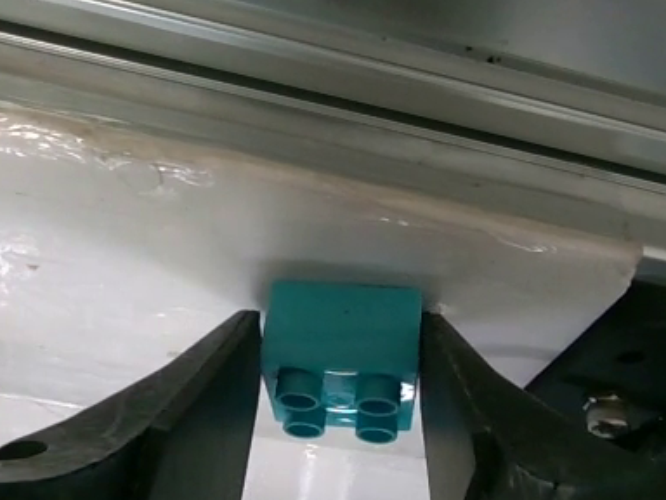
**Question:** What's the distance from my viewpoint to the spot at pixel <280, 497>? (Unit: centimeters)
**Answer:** Depth: 30.7cm.

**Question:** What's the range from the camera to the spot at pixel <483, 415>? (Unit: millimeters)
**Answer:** The camera is 88mm from the spot at pixel <483, 415>.

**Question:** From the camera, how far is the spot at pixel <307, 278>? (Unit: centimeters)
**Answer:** It's about 14.7cm away.

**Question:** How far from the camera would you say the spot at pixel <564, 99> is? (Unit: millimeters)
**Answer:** I'd estimate 130mm.

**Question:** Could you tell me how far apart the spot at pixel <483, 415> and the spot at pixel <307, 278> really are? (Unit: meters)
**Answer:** They're about 0.066m apart.

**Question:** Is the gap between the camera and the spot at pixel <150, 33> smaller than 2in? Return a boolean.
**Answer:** False

